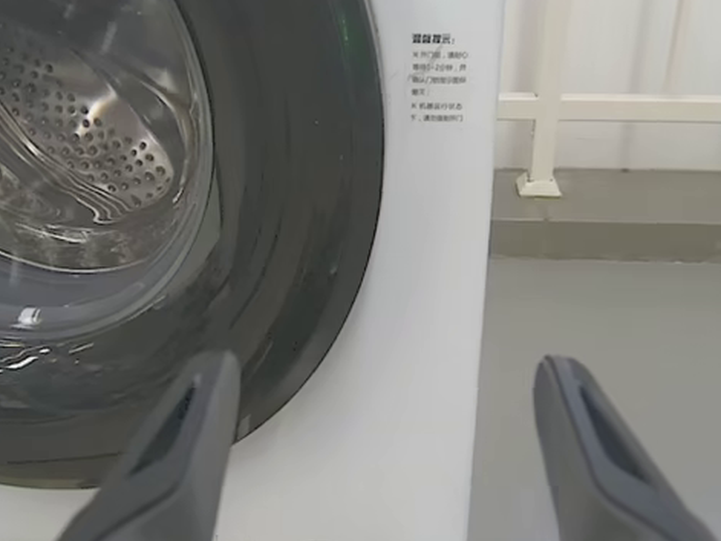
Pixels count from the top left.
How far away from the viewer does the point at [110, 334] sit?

18.2 inches

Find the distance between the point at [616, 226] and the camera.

46.2 inches

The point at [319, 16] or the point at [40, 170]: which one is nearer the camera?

The point at [319, 16]

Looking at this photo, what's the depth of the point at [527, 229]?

46.8 inches

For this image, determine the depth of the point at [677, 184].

50.8 inches

